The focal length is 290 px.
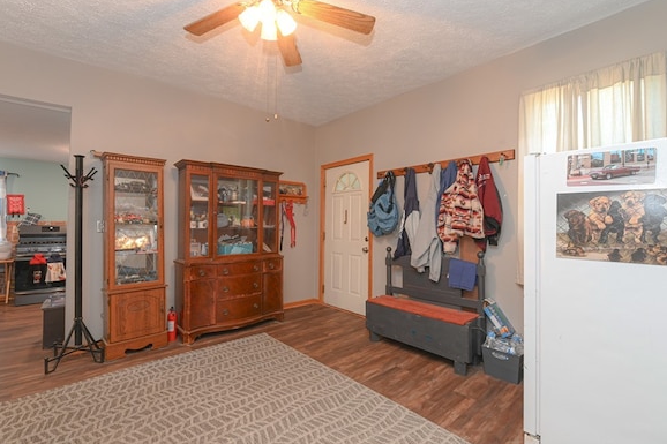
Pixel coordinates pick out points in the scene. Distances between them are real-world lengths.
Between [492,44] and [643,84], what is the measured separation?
3.79ft

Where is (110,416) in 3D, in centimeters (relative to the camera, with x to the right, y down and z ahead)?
(-149, 130, 193)

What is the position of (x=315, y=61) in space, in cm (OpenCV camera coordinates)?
(-18, -163, 294)

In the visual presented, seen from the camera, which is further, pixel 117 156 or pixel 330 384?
pixel 117 156

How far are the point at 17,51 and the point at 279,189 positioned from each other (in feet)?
9.84

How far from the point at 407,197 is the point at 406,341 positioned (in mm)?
1626

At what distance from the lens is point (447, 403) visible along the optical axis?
2.17 m

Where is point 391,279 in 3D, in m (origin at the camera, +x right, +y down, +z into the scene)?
(0.74, 0.73, 3.72)

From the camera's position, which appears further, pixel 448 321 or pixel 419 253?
pixel 419 253

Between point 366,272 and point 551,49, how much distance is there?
310 cm

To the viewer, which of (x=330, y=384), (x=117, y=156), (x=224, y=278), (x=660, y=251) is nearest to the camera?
(x=660, y=251)

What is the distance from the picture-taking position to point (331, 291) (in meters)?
4.67

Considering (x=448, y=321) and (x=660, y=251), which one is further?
(x=448, y=321)

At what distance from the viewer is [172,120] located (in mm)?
3513

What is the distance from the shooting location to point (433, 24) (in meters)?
2.39

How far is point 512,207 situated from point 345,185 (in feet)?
7.64

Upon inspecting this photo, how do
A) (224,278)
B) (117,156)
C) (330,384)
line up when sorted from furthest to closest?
1. (224,278)
2. (117,156)
3. (330,384)

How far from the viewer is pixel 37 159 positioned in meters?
5.97

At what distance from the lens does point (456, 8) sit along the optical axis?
2205mm

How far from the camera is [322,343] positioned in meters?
3.24

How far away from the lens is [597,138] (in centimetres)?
230

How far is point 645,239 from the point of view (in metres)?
1.40

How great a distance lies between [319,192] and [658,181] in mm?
3959
